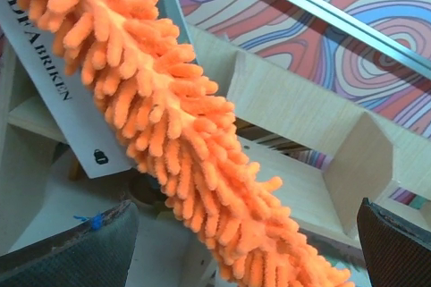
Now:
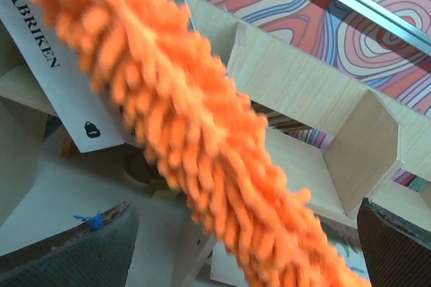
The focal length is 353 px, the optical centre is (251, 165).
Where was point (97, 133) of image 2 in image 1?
[106, 160]
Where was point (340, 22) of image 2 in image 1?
[337, 46]
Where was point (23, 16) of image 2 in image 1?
[39, 55]
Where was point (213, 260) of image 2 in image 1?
[216, 280]
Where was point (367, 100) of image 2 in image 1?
[363, 122]
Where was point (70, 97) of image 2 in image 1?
[80, 127]
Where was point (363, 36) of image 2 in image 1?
[360, 58]
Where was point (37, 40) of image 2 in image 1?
[51, 76]
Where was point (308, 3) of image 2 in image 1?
[305, 28]
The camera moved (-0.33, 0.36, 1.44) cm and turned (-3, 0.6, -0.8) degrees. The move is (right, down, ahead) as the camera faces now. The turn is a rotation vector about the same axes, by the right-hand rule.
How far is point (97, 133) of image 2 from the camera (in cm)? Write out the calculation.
Match in image 1: (106, 160)
Lens distortion: small
With the camera's turn undone = (106, 160) rotated by (3, -0.6, 0.8) degrees = (102, 139)
Shift in y = 139 − 133 = 6 px, too small to triangulate
Estimated depth ≈ 26.4 cm
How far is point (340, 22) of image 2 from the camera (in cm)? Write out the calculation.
Match in image 1: (337, 46)
Lens distortion: small
With the camera's turn undone = (337, 46) rotated by (3, -0.6, 0.8) degrees = (337, 27)
Shift in y = 27 − 22 = 5 px, too small to triangulate
Estimated depth ≈ 71.0 cm
